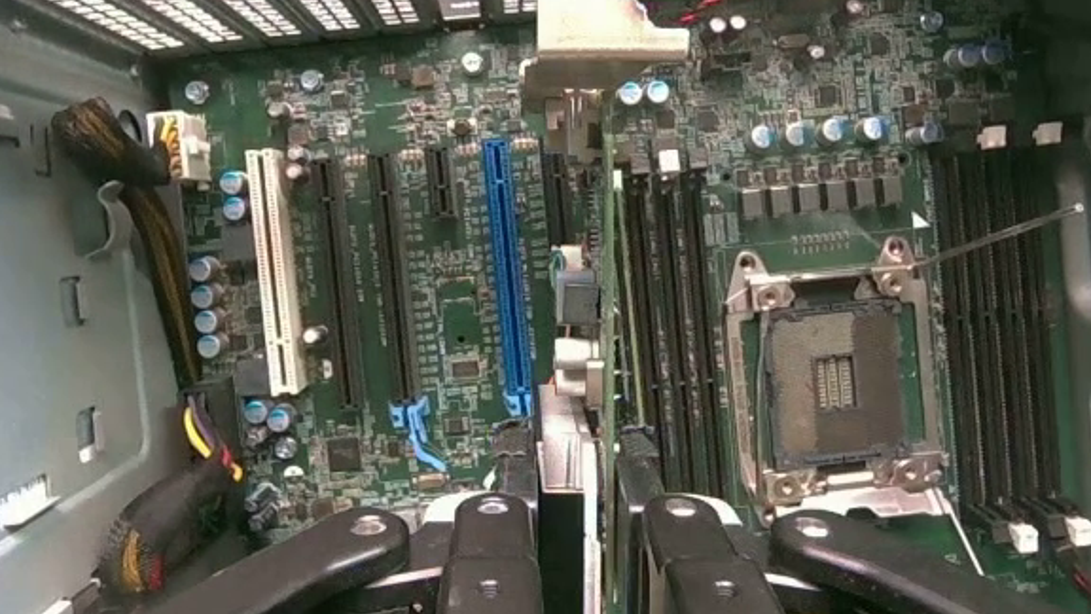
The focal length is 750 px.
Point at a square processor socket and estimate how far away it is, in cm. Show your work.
Pixel: (830, 353)
Edges: (830, 306), (844, 462)
Apparent span = sqrt((844 - 830)^2 + (462 - 306)^2) = 157 px
True span: about 5.8 cm
Distance from the camera = focal length * true span / apparent span = 750 * 5.8 / 157 = 27.7 cm
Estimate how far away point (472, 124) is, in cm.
27.1
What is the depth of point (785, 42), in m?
0.27
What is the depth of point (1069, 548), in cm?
26.1
